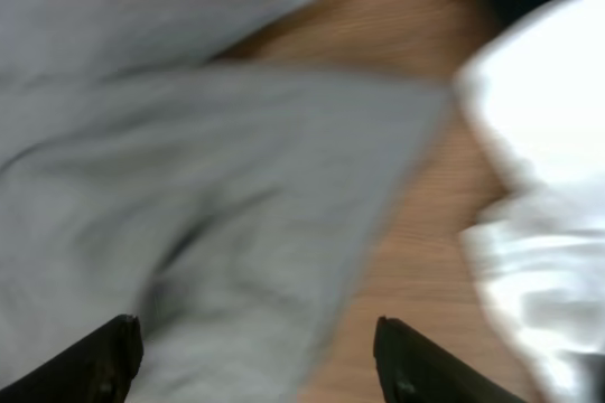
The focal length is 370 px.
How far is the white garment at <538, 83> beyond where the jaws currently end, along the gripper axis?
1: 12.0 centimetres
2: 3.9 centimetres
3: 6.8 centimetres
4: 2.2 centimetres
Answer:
3
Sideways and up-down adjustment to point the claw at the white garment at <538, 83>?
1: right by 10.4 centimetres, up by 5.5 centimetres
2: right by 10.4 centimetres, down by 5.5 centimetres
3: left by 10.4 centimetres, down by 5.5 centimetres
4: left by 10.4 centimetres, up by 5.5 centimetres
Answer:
1
